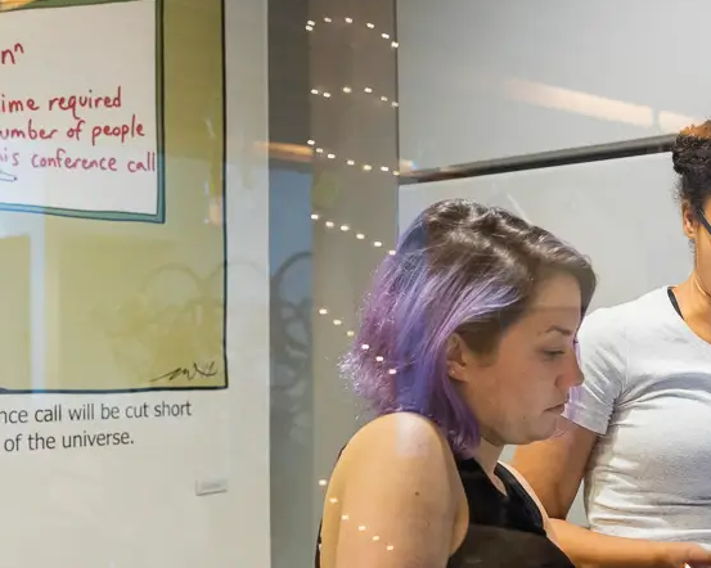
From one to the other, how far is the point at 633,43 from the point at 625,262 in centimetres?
33

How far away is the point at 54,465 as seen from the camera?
2.14 metres

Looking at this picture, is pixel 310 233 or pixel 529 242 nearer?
pixel 529 242

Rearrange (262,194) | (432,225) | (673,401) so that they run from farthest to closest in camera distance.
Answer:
(262,194)
(432,225)
(673,401)

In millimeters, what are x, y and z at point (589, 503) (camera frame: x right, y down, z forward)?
(339, 317, 1745)

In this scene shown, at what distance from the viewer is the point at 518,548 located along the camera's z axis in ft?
5.69

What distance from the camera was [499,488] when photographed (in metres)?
1.75

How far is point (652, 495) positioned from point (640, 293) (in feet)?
0.97

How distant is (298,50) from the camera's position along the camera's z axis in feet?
7.77

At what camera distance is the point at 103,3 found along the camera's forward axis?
2.24m

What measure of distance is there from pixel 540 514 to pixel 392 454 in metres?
0.24

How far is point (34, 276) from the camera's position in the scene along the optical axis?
6.99 feet

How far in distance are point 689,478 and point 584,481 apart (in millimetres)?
156

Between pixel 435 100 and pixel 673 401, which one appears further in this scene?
pixel 435 100

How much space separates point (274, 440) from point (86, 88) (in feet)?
2.33

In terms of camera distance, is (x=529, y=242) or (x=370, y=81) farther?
(x=370, y=81)

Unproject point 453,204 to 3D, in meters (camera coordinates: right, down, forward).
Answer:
(0.16, -0.13, 2.02)

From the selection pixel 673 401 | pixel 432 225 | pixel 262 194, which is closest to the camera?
pixel 673 401

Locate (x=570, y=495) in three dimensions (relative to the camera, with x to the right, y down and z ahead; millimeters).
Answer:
(312, 307, 1753)

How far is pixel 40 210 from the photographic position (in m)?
2.14

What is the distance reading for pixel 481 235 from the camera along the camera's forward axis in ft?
6.30

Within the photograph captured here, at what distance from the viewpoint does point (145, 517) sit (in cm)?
223

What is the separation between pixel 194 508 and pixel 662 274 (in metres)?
1.01
